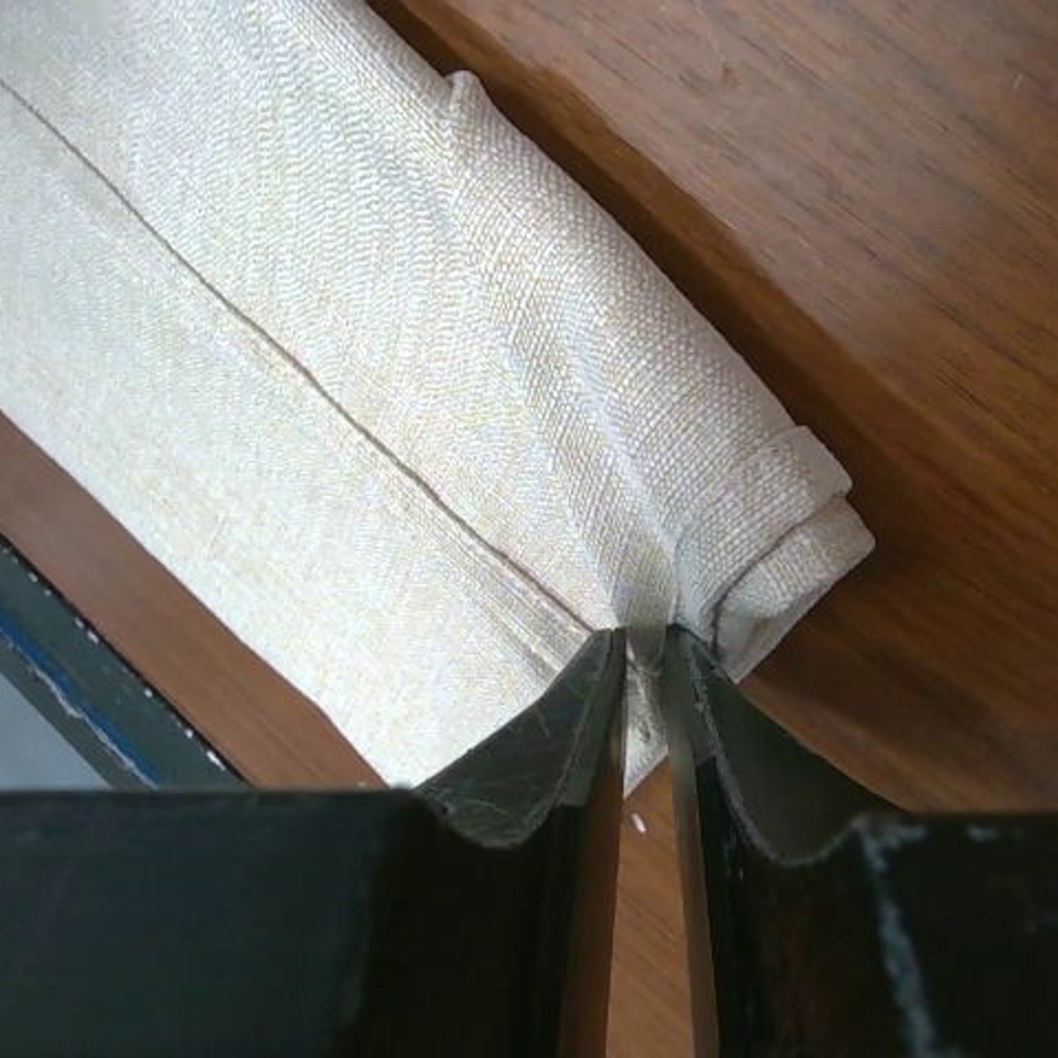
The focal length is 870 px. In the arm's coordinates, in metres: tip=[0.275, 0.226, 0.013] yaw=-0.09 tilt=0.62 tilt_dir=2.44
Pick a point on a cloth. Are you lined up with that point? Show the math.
Cloth: pixel (256, 265)
Going straight down, the gripper lands at: (646, 647)
Gap right in the picture: about -0.086 m
Gap up in the picture: about 0.053 m
Picture right, in the arm's axes = (cos(yaw), sin(yaw)) = (cos(-0.09), sin(-0.09)) = (0.996, -0.090)
Picture up, in the arm's axes = (-sin(yaw), cos(yaw)) = (0.090, 0.996)
Move = gap right * picture right + gap up * picture up = -0.086 * (0.996, -0.090) + 0.053 * (0.090, 0.996) = (-0.081, 0.061) m
New position = tip + move = (0.275, 0.226) + (-0.081, 0.061) = (0.194, 0.287) m
Distance to move = sqrt((-0.081)^2 + 0.061^2) = 0.101 m
Lined up (within 0.02 m)? 0.101 >= 0.02, so no
